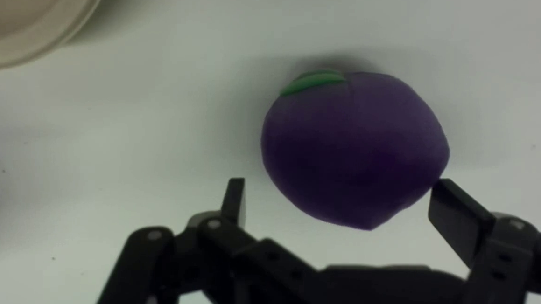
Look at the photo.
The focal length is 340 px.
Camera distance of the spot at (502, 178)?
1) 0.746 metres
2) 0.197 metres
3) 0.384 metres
2
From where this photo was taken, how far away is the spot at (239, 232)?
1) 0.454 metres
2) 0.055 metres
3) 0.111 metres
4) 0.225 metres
3
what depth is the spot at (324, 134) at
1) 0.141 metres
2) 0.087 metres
1
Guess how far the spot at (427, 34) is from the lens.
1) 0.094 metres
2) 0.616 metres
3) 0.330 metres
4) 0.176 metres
4
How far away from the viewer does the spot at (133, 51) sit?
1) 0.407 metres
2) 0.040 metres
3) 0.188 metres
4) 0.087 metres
3
